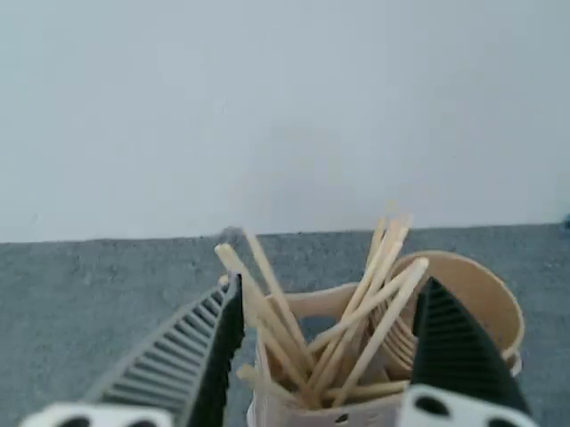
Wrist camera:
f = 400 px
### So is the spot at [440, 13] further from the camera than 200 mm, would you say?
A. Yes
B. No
A

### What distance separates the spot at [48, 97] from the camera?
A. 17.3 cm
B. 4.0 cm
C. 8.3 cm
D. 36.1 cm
D

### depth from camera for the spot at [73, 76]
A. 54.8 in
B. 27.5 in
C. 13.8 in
C

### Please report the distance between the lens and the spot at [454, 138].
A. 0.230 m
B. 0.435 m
B

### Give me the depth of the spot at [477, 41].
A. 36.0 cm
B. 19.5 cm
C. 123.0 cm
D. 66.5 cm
A

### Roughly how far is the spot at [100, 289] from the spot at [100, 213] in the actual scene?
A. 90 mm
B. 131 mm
A

